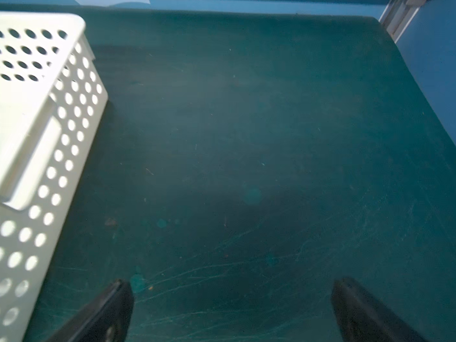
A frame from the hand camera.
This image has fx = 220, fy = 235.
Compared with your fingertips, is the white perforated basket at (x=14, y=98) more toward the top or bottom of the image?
top

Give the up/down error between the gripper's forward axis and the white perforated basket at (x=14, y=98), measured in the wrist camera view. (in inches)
1.9 inches up

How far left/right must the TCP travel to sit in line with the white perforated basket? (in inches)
9.8 inches left

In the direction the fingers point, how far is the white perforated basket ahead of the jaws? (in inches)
7.7 inches

